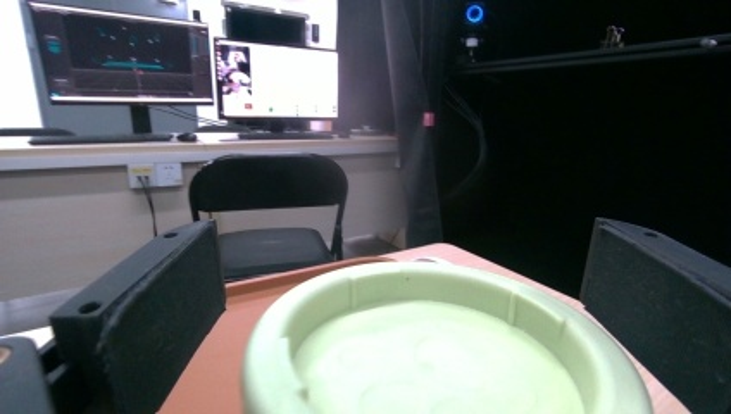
Please determine whether the point at <585, 85> is closer to the camera than the green lid @ <431, 354>. True or false?
Answer: False.
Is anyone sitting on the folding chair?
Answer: No, it's empty.
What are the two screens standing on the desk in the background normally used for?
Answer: They are used for showing the output of a computer.
how far apart the point at <450, 107> and the green lid @ <431, 354>
Answer: ~156.1 cm
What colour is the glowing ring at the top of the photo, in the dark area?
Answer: Blue
